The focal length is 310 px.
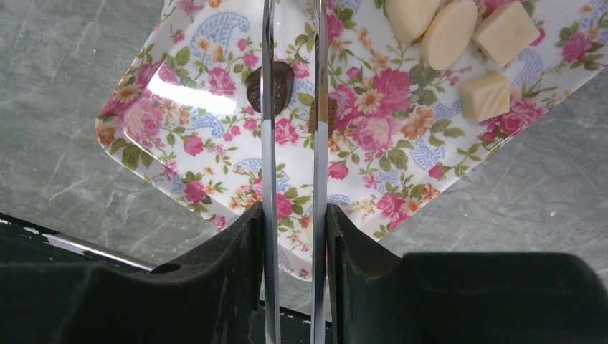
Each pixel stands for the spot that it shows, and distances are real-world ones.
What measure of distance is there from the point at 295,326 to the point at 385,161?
209 millimetres

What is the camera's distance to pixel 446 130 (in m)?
0.23

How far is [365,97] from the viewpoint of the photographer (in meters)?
0.21

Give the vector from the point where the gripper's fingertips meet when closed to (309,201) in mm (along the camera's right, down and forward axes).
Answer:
(6, 6, 99)

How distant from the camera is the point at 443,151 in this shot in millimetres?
233

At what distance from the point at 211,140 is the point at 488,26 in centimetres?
18.9

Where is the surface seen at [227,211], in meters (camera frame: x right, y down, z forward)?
(-0.065, 0.032, 0.248)

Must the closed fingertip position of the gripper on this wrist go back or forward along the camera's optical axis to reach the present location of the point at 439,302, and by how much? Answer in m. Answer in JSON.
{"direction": "back", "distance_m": 0.112}

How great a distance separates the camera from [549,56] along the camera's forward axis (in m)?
0.20

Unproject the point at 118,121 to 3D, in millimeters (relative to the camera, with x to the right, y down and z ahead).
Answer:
(-129, -33, 209)

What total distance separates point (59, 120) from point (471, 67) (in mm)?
282

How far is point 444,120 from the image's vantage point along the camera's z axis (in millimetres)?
221

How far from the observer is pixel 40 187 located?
237 millimetres

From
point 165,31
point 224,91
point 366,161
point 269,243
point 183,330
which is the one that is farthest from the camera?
point 366,161

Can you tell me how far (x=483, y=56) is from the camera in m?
0.20

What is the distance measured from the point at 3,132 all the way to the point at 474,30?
319 millimetres

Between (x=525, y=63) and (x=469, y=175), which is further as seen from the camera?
(x=469, y=175)

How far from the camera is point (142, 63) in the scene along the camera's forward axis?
185 millimetres

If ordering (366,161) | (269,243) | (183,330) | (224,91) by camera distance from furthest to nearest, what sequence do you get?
(366,161)
(224,91)
(269,243)
(183,330)

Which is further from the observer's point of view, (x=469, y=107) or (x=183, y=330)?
(x=469, y=107)

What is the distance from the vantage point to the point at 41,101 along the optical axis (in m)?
0.21

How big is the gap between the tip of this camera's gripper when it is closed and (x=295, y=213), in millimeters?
106

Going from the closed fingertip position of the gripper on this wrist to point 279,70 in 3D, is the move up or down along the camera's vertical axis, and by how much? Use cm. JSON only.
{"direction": "up", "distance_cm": 8.1}

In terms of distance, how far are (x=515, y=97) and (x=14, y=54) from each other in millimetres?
330

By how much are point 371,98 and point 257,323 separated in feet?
0.84

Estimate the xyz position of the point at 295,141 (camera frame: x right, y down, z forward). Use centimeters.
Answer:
(-1.0, -2.1, 22.4)
